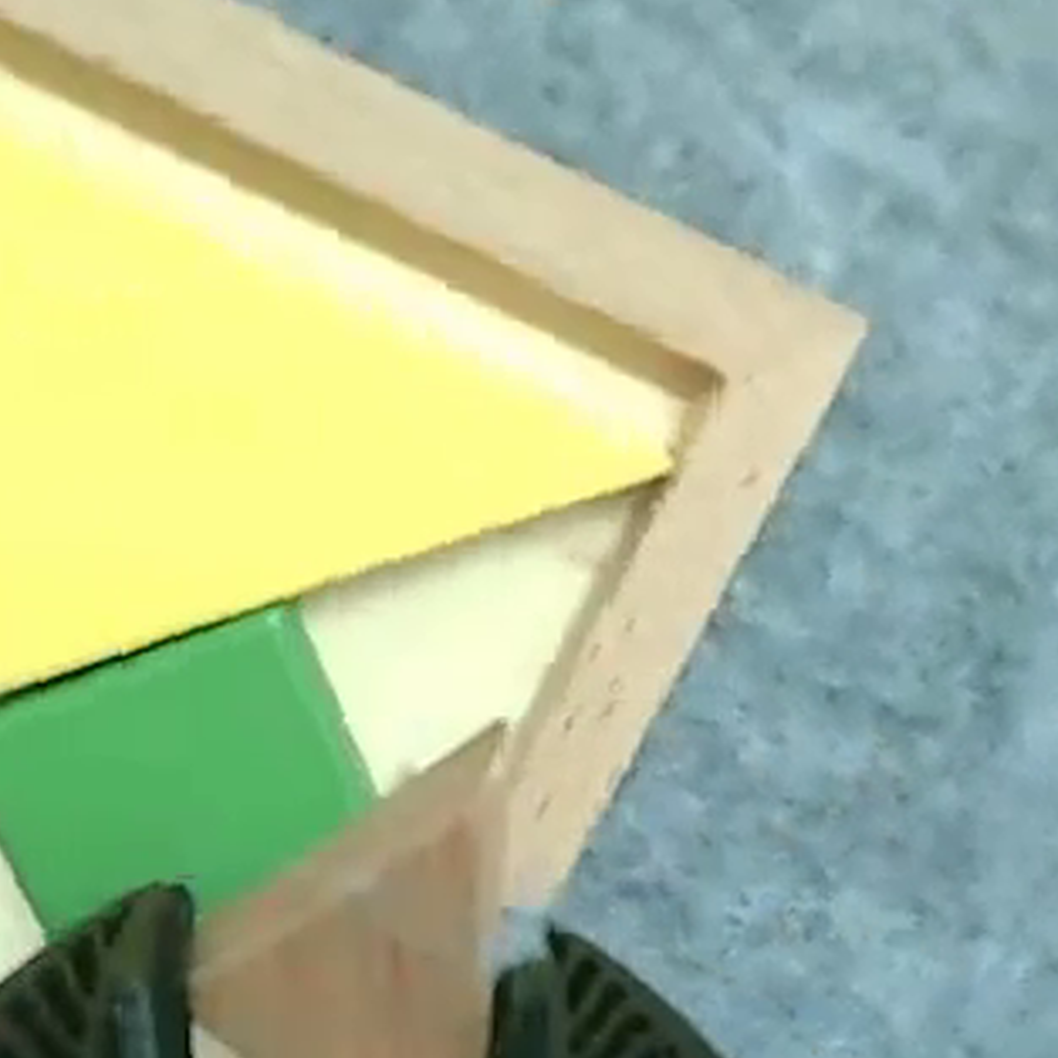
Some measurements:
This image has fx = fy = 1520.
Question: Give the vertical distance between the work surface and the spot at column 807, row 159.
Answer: 0.0in.

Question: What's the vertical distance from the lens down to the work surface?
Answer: 5.7in.

